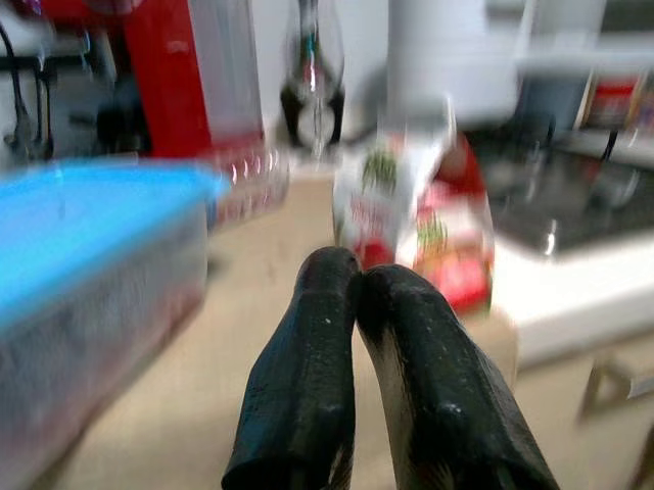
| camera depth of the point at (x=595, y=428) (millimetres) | 348 |
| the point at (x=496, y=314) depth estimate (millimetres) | 237 |
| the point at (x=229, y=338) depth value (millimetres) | 220 |
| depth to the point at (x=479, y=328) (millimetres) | 225 |
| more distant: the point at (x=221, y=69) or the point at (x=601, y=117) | point at (x=601, y=117) |
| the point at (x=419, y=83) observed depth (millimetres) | 528 |
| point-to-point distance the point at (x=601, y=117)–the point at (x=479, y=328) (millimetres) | 582 |
